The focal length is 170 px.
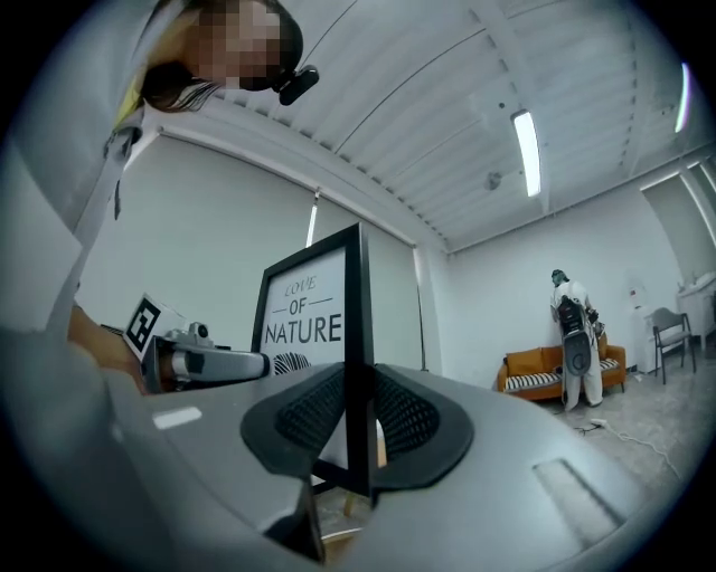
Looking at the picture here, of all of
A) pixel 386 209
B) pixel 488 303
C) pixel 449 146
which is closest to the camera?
pixel 449 146

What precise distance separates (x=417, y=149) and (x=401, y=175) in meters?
0.40

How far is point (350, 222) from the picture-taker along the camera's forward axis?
6.307ft

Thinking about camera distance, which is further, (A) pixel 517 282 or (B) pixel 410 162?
(A) pixel 517 282

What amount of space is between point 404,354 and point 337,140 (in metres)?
2.51

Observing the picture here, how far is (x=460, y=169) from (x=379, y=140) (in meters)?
1.05

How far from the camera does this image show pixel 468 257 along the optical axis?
2.96 m

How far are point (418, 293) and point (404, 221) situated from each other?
1.09 metres

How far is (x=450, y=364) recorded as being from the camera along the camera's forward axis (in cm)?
217.0

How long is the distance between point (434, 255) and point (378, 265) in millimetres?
1345

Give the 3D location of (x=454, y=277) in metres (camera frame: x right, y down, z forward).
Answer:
(1.877, -0.074, 3.083)

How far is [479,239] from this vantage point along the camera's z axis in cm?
271.9

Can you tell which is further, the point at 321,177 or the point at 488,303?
the point at 488,303

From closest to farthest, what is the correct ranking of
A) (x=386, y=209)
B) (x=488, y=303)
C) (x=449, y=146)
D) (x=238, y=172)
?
(x=238, y=172), (x=449, y=146), (x=386, y=209), (x=488, y=303)

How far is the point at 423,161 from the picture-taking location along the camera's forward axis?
1.63 metres

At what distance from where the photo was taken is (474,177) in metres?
1.72

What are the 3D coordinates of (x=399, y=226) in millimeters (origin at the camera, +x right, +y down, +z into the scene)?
(576, -797, 2330)

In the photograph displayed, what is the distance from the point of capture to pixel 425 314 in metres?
2.33

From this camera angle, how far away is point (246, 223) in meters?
1.15

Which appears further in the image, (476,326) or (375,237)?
(476,326)

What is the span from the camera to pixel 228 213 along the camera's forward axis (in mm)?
1075

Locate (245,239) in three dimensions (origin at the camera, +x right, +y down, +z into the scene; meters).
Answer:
(-0.873, -0.319, 1.125)

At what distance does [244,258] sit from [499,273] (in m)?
3.55
